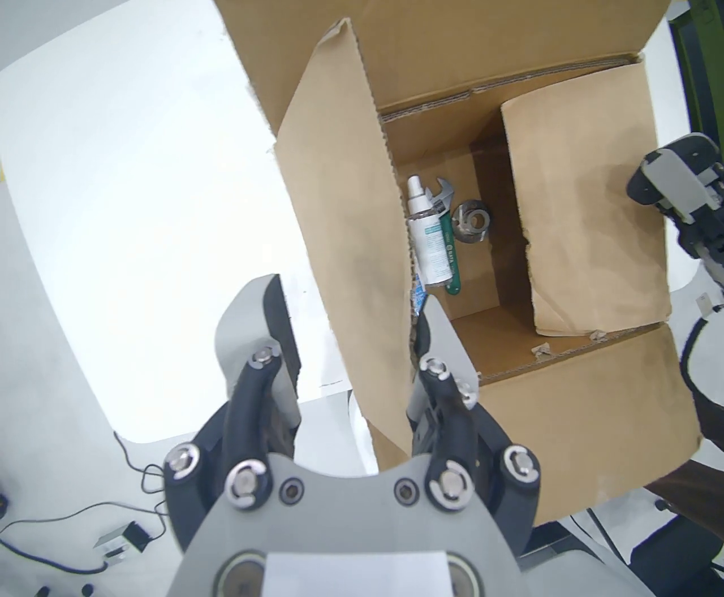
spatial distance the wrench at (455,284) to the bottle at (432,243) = 7.2cm
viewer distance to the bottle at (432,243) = 32.5cm
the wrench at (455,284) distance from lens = 36.1cm
